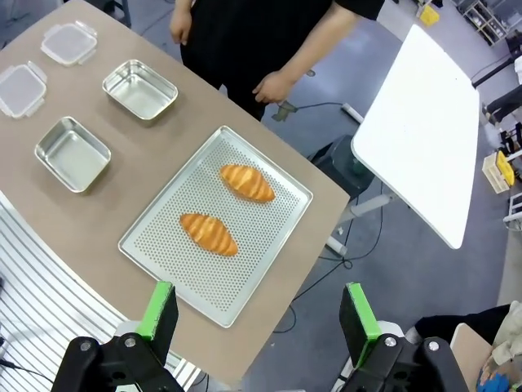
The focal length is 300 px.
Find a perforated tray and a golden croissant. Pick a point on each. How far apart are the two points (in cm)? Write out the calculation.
Perforated tray: at (216, 283), depth ≈ 64.5 cm
Golden croissant: at (207, 230), depth ≈ 62.5 cm
Offset in the image plane ≈ 12.4 cm
Depth offset = 64.5 − 62.5 = 2.0 cm
Total distance = √(offset in the image plane² + depth offset²) = √(12.4² + 2.0²) = 12.6 cm
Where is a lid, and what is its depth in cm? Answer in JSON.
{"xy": [69, 44], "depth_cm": 67.8}
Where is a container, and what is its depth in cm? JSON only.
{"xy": [73, 154], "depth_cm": 61.4}
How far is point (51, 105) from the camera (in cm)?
62.3
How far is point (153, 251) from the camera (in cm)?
62.1
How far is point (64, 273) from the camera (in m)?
0.65
